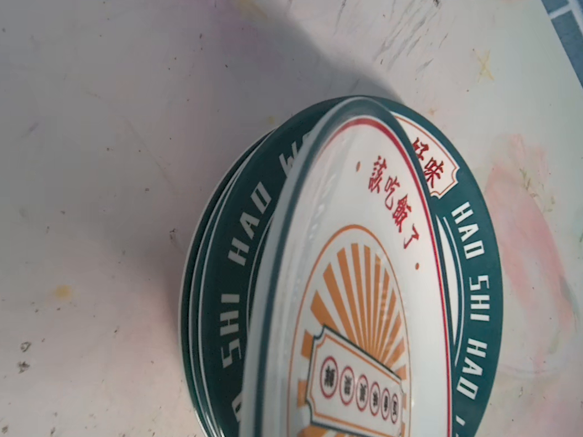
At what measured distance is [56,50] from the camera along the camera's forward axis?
0.14 meters

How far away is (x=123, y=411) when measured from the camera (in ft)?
0.46

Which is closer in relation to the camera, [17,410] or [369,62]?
[17,410]

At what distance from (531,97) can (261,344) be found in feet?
1.17

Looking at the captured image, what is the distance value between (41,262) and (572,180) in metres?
0.43

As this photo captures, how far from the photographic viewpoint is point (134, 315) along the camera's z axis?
0.14m

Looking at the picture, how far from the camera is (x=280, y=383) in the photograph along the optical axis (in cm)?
7.3

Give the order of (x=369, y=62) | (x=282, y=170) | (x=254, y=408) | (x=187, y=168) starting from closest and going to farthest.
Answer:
(x=254, y=408), (x=282, y=170), (x=187, y=168), (x=369, y=62)

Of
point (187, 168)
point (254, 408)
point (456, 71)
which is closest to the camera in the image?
point (254, 408)

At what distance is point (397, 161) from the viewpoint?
0.535ft

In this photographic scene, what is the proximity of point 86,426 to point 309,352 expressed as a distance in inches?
3.80

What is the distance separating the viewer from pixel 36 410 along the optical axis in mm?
124

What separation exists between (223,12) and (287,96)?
0.152ft

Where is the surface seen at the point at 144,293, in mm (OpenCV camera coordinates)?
(-60, 29, 147)

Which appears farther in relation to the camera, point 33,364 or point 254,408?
point 33,364

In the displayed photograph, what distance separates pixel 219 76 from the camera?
0.577 feet

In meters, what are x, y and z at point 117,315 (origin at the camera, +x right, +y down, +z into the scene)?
(-0.069, 0.036, 0.141)

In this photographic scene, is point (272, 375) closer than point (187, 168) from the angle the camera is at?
Yes

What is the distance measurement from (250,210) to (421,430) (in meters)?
0.12

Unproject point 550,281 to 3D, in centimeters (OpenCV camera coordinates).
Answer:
(22.4, 5.3, 32.8)

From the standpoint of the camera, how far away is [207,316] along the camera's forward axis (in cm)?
12.0

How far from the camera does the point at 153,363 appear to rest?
0.480ft

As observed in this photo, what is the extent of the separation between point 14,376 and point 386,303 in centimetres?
14.0
